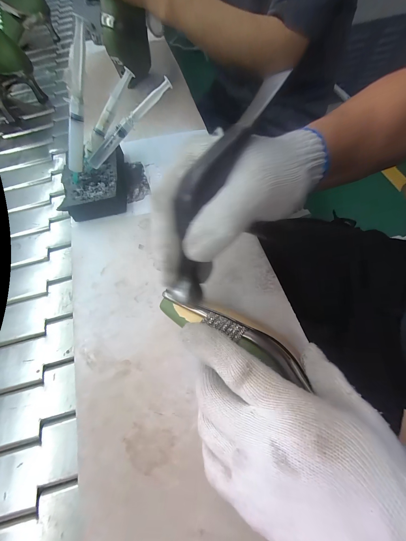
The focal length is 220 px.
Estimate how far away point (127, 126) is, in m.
0.304
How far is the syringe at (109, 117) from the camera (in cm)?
31.7
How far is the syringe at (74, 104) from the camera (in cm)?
26.9
